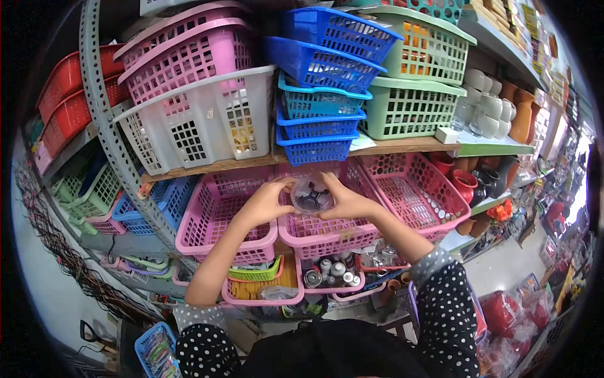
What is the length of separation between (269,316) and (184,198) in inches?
35.99

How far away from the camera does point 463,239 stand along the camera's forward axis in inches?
38.76

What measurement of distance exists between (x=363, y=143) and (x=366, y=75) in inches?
6.55

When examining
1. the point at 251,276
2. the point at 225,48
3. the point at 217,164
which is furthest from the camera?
the point at 251,276

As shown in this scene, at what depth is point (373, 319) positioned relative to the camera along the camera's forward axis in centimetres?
122.6

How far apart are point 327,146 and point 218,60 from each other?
0.779 ft

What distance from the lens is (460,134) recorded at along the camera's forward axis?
47.1 centimetres

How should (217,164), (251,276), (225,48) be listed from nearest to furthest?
(225,48), (217,164), (251,276)

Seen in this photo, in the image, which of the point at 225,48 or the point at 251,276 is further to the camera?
the point at 251,276

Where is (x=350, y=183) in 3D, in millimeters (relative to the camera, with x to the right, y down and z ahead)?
(189, -17, 806)

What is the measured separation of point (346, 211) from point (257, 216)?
16.9 cm

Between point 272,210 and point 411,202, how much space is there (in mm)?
604

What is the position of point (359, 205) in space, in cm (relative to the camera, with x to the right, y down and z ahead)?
(10.1, 3.4, 35.5)

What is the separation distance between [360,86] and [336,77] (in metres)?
0.042

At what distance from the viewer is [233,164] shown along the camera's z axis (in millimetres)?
361

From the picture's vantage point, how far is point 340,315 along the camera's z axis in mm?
1281

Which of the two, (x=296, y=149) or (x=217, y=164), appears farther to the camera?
(x=217, y=164)

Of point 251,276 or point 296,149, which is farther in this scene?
point 251,276

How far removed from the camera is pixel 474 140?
45.0 cm

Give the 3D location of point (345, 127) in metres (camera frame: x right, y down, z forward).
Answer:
(0.060, -0.092, 0.281)

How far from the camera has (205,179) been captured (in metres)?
0.721

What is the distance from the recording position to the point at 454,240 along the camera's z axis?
39.38 inches

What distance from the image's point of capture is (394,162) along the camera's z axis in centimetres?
82.2
